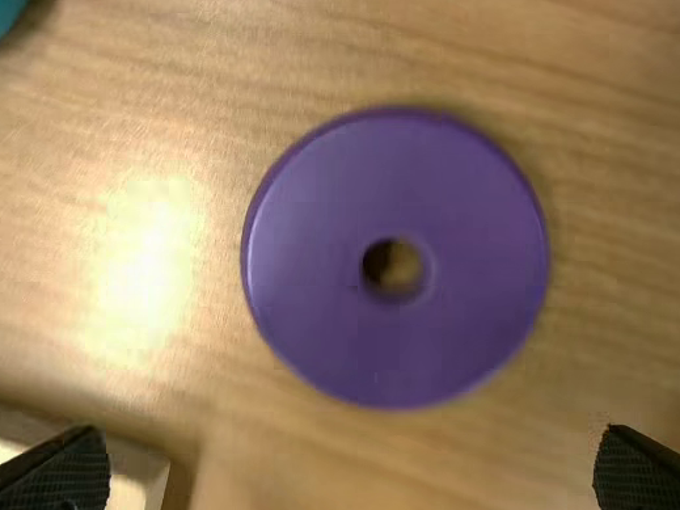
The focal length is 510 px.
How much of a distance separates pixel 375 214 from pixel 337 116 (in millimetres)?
33

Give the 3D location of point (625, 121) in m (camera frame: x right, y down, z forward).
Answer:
(0.074, -0.035, 0.130)

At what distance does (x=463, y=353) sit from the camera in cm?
12.5

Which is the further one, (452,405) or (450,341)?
(452,405)

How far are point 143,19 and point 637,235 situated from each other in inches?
5.66

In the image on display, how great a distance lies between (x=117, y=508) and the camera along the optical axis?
0.140 metres

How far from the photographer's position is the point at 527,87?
131 mm

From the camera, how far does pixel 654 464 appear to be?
74 millimetres

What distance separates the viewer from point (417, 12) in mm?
130

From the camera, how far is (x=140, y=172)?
14.3 centimetres

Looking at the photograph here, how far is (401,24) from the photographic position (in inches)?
5.13

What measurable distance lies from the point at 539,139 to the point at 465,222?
3.6 centimetres

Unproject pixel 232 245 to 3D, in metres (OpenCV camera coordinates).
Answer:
(-0.030, -0.003, 0.145)

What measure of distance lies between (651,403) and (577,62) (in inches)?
3.86

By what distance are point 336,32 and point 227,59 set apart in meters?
0.029

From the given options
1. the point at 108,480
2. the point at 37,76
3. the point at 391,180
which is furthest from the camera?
the point at 37,76

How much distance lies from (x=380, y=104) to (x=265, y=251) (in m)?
0.049

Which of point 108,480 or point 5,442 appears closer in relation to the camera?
point 108,480

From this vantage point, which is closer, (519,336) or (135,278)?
(519,336)

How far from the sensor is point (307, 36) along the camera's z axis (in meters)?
0.133

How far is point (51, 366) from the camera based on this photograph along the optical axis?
0.512ft

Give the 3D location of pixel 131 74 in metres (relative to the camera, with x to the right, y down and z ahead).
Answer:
(-0.056, -0.049, 0.138)

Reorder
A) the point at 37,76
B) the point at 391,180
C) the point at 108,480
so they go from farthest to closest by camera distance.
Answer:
the point at 37,76, the point at 391,180, the point at 108,480
